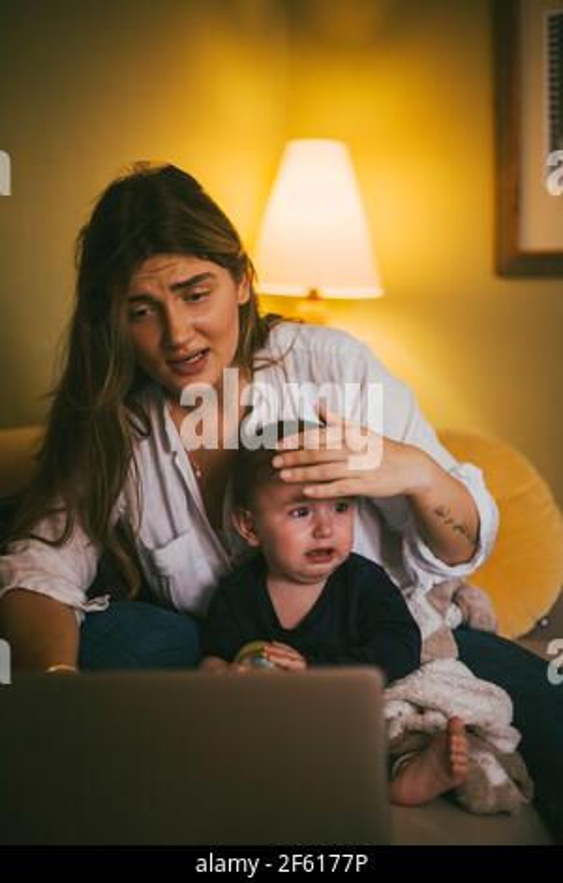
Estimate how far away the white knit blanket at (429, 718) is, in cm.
85.6
